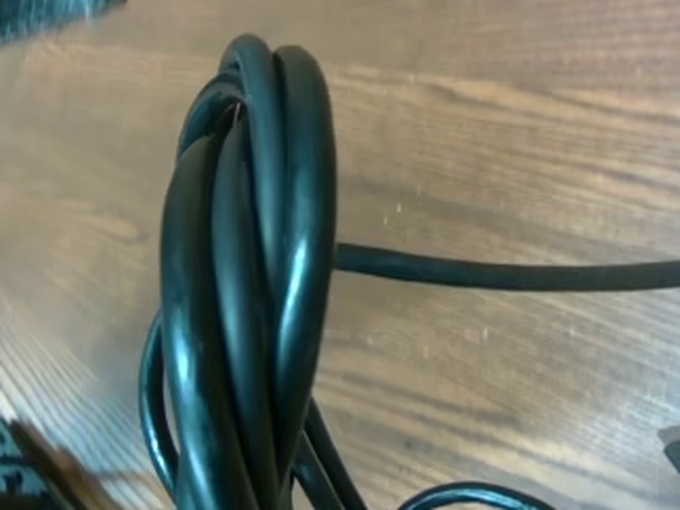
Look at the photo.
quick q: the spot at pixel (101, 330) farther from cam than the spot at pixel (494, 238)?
yes
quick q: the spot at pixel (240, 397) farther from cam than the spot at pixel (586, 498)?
no
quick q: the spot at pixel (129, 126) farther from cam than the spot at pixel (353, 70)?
yes
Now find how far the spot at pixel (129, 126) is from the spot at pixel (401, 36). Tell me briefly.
Just about 30.3 cm.
